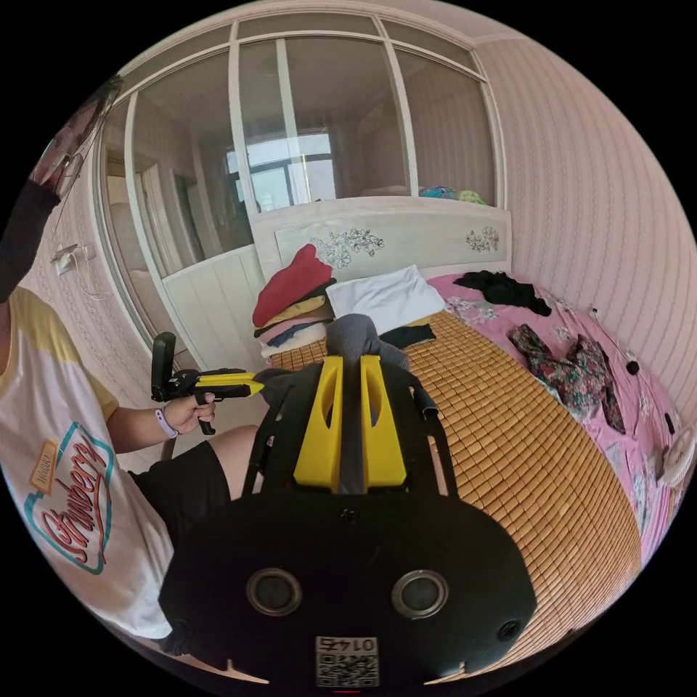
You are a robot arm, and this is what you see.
Comparing point [406, 409] with point [512, 321], the nearer to the camera is point [406, 409].
In camera coordinates, point [510, 375] has a depth of 20.6 inches.
Of point [499, 404] and point [409, 232], the camera is farther from point [409, 232].
Out of point [238, 439] and point [225, 276], the one further from the camera is point [225, 276].
